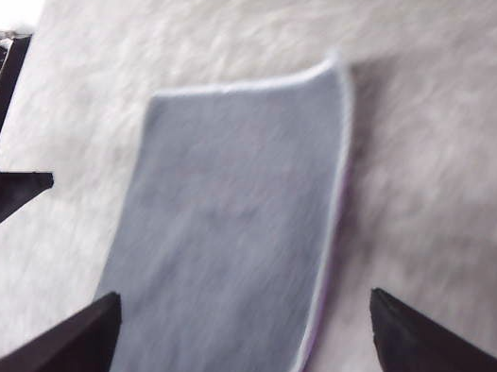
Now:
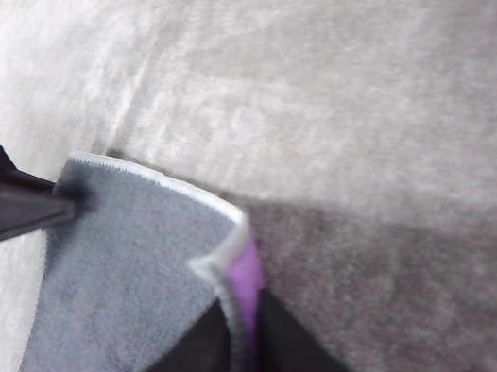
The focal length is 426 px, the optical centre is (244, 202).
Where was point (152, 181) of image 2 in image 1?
[216, 92]
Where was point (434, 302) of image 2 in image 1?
[424, 82]
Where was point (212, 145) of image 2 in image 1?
[265, 56]
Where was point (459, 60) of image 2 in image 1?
out of view
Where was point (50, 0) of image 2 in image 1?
[98, 5]
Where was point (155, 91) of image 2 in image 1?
[212, 37]
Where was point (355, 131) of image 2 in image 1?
[370, 12]
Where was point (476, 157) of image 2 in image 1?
[443, 1]
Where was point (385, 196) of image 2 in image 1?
[391, 40]
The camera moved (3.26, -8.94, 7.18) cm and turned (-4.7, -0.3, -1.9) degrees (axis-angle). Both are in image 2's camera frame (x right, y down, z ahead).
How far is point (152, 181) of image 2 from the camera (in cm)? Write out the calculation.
In image 1: (216, 92)
Lens distortion: small
With the camera's turn undone = (216, 92) rotated by (4.7, 0.3, 1.9) degrees = (222, 53)
Shift in y = 53 - 181 = -128 px
Pixels from centre = 53 - 202 = -149 px
Depth = (focal length · move down - pixels from centre · move ahead) / shift = (426 · (-8.94) - (-149) · 7.18) / (-128) = (-3808.44 - (-1069.82)) / (-128) = -2738.62 / (-128) = 21.4 cm
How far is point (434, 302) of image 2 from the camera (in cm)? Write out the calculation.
In image 1: (424, 82)
Lens distortion: small
With the camera's turn undone = (424, 82) rotated by (4.7, 0.3, 1.9) degrees = (436, 49)
Shift in y = 49 - 302 = -253 px
Pixels from centre = 49 - 202 = -153 px
Depth = (focal length · move down - pixels from centre · move ahead) / shift = (426 · (-8.94) - (-153) · 7.18) / (-253) = (-3808.44 - (-1098.54)) / (-253) = -2709.9 / (-253) = 10.7 cm
